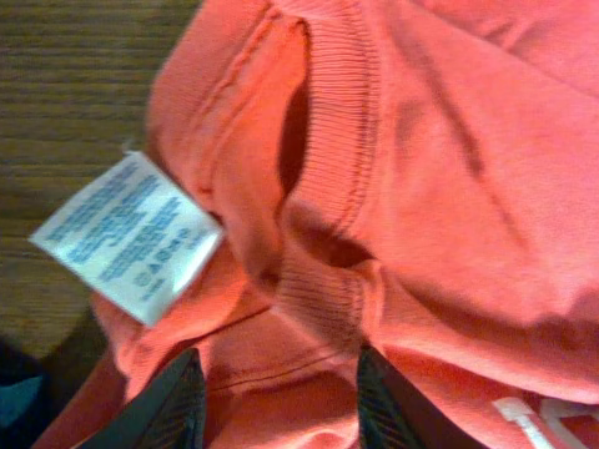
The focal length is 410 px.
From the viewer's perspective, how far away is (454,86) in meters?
0.114

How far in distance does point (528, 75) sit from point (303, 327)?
0.308 feet

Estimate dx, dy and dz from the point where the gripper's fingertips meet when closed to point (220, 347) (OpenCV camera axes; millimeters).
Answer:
(-18, 1, 20)

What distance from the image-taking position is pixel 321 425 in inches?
4.27

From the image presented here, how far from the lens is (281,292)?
10.9 cm

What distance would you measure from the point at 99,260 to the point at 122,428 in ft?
0.165

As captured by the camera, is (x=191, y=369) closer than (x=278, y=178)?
Yes

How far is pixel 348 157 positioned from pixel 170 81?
53 mm

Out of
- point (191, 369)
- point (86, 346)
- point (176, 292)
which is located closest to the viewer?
point (191, 369)

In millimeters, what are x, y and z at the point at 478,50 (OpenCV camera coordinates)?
(49, -48, 113)

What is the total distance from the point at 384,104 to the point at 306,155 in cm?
2.6

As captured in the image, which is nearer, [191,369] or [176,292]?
[191,369]

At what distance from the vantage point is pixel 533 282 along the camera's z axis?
12.3 centimetres

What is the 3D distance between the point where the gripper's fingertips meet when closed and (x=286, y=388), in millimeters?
23

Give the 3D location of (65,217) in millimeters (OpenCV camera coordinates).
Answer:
(-57, -2, 96)

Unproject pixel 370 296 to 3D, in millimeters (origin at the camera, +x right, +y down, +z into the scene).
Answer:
(19, 20, 111)

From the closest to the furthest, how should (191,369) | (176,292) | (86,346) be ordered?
(191,369) < (176,292) < (86,346)

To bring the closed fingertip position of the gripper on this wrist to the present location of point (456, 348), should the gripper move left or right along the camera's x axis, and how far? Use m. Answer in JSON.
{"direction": "right", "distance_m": 0.050}

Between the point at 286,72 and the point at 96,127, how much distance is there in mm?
59

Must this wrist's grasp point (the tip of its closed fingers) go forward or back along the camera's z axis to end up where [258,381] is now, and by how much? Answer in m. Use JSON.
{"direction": "forward", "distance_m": 0.020}

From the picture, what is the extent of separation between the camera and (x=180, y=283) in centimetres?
10.8

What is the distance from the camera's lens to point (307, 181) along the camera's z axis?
0.112 meters

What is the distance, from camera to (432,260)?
4.80 inches

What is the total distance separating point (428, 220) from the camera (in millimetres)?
120

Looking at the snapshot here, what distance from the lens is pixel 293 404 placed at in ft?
0.368
